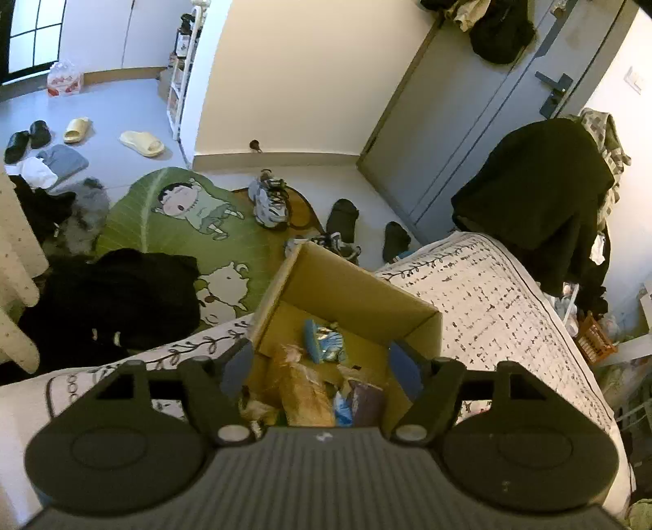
Work out how far the spot at pixel (430, 50) is from the camera's viewpoint.
1049 mm
Which lies at a shorter distance from the camera: the spot at pixel (362, 54) or the spot at pixel (517, 462)?
the spot at pixel (517, 462)
Compared with the spot at pixel (413, 37), is the spot at pixel (555, 273) farther from the camera?
no
Compute the norm of the vector from the spot at pixel (362, 54) to the spot at pixel (413, 37).
278 mm
